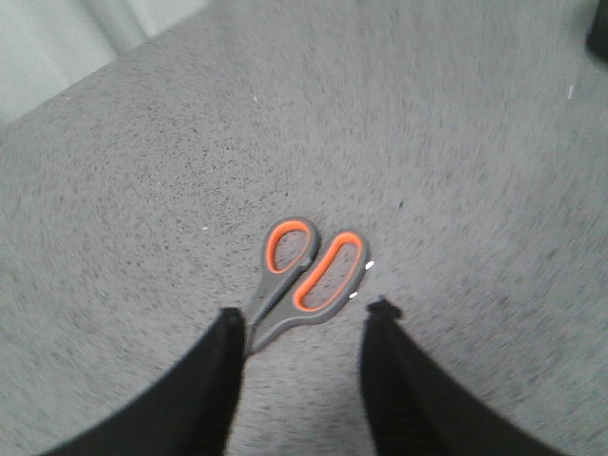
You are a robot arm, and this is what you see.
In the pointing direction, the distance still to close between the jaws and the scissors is 17.9 cm.
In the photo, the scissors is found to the left of the gripper.
